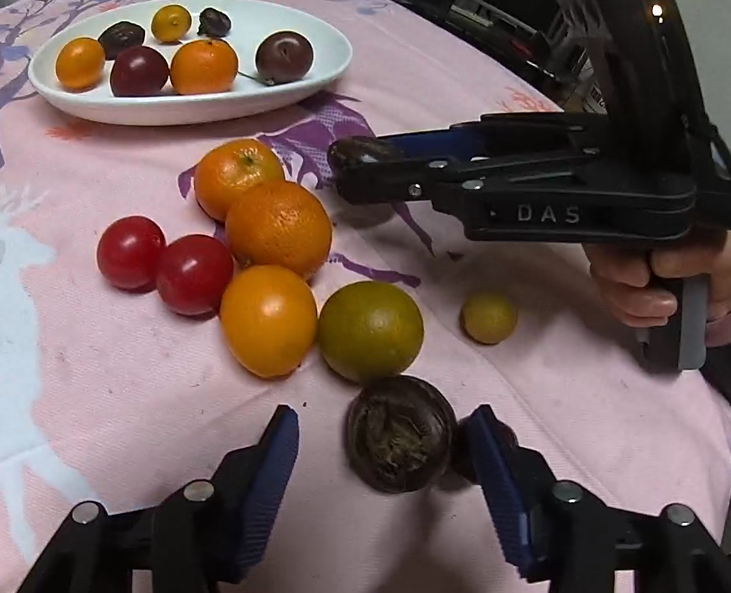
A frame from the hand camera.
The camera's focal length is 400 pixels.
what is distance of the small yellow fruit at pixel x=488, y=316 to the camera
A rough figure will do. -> I'd say 0.17 metres.
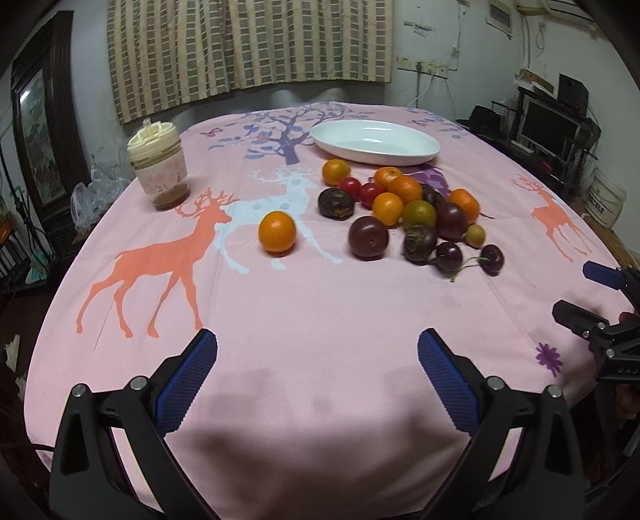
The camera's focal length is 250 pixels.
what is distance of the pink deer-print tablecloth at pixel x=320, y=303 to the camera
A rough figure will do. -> I'd say 0.19 metres.
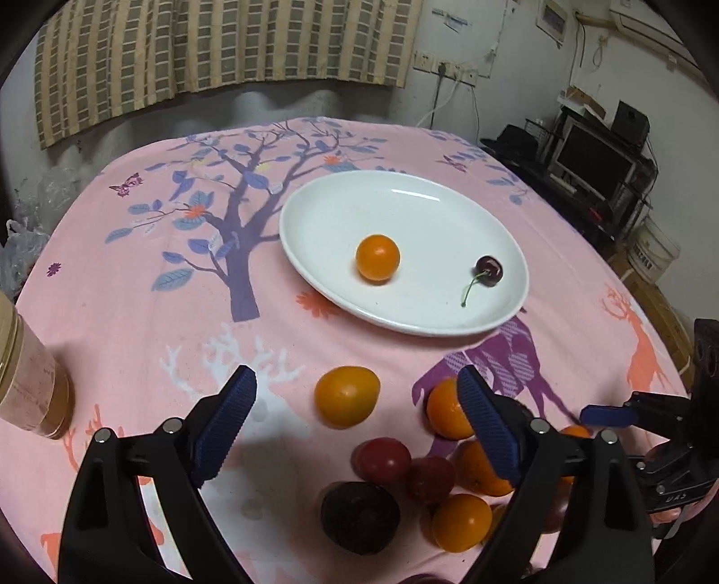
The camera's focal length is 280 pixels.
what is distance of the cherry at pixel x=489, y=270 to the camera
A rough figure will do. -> I'd say 0.25 metres.
